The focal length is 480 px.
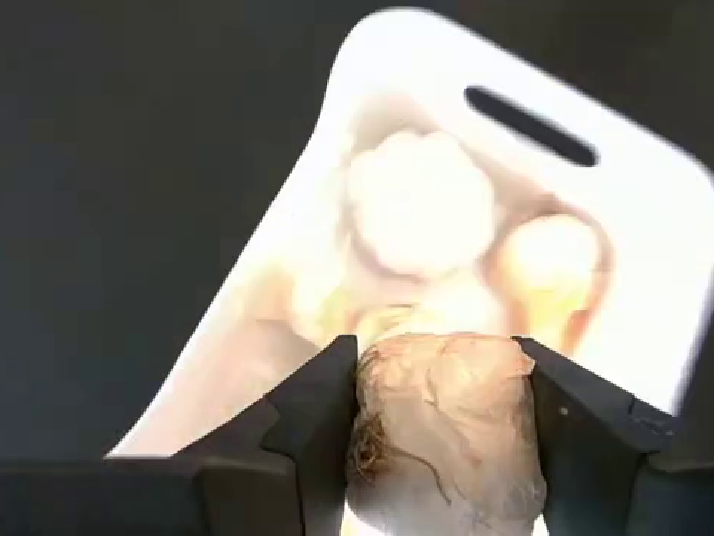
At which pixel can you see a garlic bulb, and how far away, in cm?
(442, 425), 8.1 cm

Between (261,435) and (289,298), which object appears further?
(289,298)

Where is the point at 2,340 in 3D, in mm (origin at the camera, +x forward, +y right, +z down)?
(201, -142, 29)

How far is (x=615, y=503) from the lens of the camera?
0.204 feet

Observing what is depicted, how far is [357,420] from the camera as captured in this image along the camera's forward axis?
8.9cm

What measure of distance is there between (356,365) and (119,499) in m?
0.063

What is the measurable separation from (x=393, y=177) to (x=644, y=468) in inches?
5.64

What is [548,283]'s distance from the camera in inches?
7.57

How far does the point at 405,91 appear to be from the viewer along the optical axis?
0.560 feet

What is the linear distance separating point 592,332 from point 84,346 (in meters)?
0.208

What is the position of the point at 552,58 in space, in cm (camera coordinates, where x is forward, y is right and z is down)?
(24.9, 10.4, -11.1)

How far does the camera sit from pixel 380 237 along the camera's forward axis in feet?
0.608

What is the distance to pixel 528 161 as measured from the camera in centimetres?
18.5

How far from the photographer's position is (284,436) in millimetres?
64

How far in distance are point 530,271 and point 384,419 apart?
131 millimetres

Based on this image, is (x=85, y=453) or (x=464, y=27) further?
(x=464, y=27)

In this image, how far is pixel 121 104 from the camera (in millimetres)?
226

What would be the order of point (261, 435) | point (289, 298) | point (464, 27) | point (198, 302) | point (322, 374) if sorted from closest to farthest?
point (261, 435) < point (322, 374) < point (289, 298) < point (198, 302) < point (464, 27)
